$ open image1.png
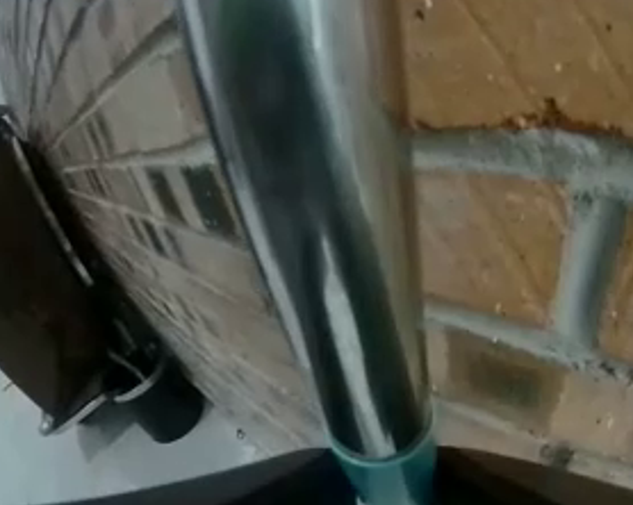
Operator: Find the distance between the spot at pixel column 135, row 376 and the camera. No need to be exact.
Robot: Close to 1042 mm.
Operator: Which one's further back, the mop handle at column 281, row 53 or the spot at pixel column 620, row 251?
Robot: The spot at pixel column 620, row 251 is more distant.
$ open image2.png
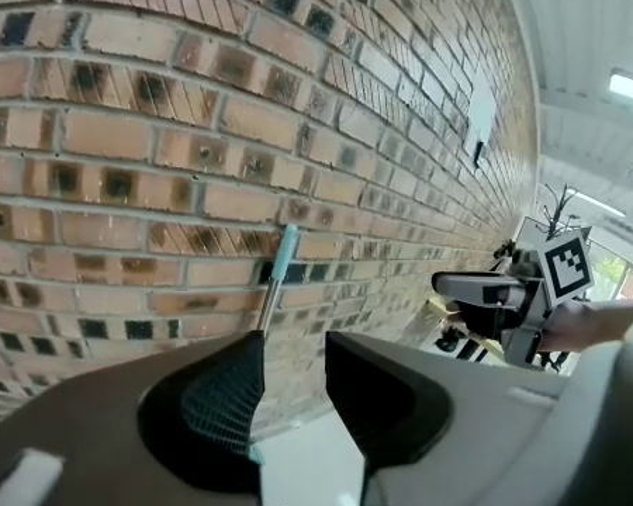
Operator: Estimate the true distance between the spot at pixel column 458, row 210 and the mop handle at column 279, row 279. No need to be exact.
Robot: Around 781 mm, point to point.
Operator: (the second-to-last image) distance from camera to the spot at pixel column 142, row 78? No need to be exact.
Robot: The depth is 198 mm.
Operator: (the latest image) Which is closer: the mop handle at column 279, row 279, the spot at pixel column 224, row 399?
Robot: Looks like the spot at pixel column 224, row 399.
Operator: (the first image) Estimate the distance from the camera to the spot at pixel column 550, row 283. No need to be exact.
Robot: That's 80 mm.
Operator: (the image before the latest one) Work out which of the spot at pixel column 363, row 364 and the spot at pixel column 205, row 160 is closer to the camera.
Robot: the spot at pixel column 363, row 364
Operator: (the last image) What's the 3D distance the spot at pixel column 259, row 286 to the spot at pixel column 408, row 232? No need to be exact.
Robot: About 456 mm.
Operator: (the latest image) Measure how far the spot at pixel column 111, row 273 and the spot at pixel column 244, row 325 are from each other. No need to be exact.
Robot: Around 267 mm, point to point.
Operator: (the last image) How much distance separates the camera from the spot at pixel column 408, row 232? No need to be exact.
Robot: The spot at pixel column 408, row 232 sits about 610 mm away.
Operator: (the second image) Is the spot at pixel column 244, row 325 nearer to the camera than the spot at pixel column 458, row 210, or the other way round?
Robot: The spot at pixel column 244, row 325, I think.
